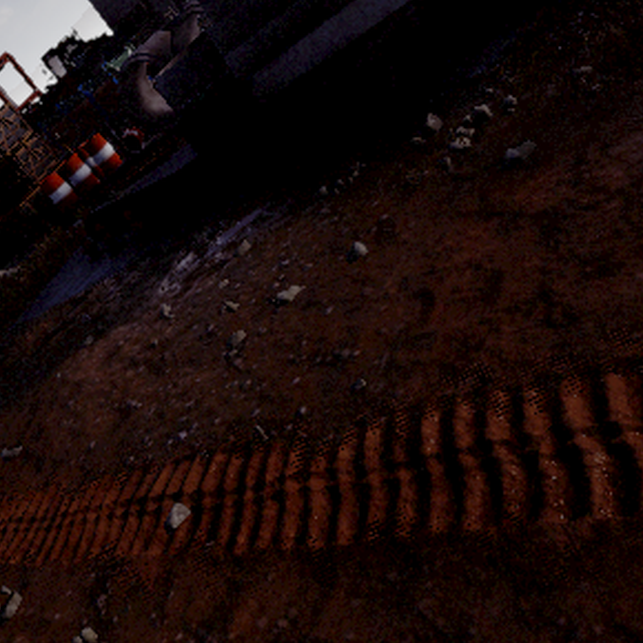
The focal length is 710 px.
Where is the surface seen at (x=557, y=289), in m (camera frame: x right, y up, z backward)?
(1.10, 0.12, -3.64)

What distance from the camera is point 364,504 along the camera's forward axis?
2.94 m

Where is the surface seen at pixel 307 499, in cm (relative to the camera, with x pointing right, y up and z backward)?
(-7, -83, -318)

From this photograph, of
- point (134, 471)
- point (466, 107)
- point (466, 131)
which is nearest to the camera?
point (134, 471)

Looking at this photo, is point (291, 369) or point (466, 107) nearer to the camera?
point (291, 369)

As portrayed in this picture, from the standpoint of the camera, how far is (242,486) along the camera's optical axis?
354cm

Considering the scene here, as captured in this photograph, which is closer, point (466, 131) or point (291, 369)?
point (291, 369)

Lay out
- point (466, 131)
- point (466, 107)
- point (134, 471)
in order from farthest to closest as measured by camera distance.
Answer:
point (466, 107) → point (466, 131) → point (134, 471)

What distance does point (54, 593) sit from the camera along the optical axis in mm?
3796

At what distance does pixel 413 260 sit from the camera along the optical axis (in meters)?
4.66

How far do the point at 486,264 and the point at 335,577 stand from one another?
2051 mm

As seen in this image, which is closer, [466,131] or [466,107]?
[466,131]

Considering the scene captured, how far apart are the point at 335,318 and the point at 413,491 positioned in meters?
1.95

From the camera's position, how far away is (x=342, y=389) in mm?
3981

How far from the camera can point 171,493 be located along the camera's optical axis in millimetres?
3811

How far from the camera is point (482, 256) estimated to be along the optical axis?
14.0 ft

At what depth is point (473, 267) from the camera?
4.22 meters

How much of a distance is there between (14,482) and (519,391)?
4.48 meters

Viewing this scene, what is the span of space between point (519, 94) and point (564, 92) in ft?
1.58

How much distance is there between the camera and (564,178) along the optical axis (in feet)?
14.3

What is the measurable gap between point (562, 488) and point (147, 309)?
5358 mm

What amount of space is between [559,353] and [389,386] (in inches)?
34.8

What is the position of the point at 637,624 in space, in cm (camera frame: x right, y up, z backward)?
(85, -84, -197)
